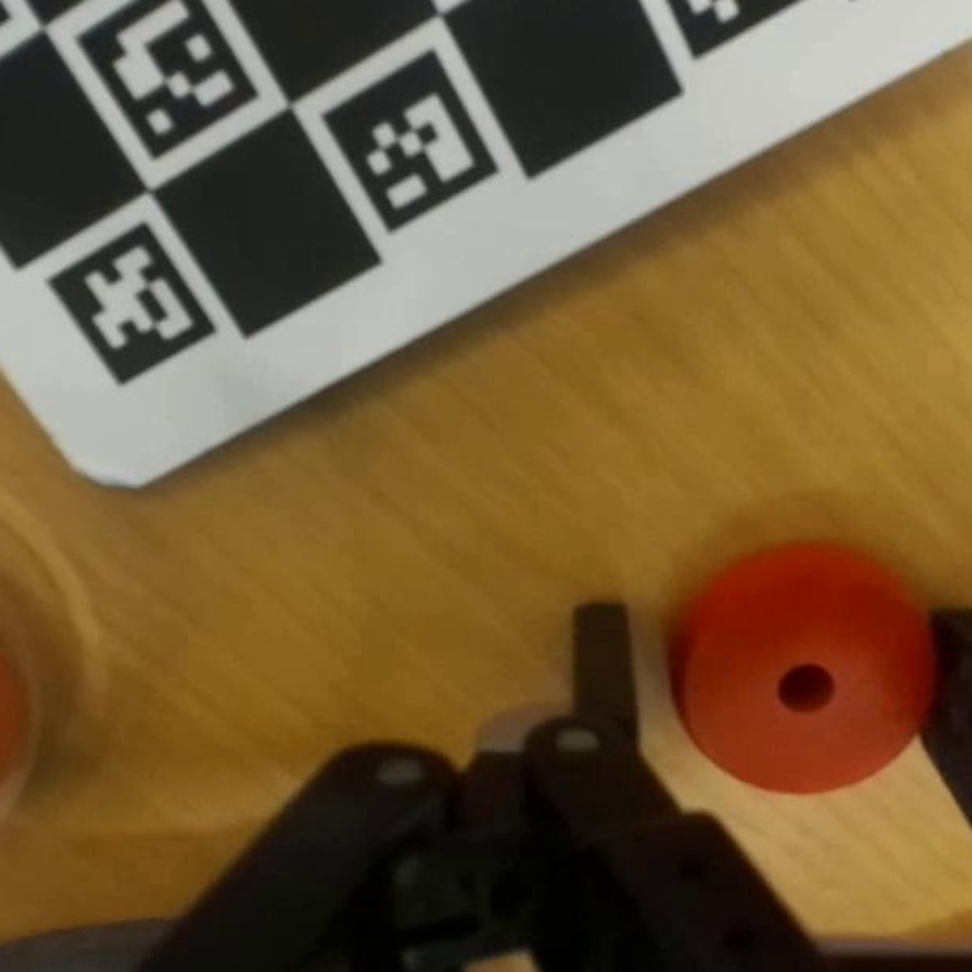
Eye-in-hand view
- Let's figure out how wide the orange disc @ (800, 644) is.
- ~0.035 metres
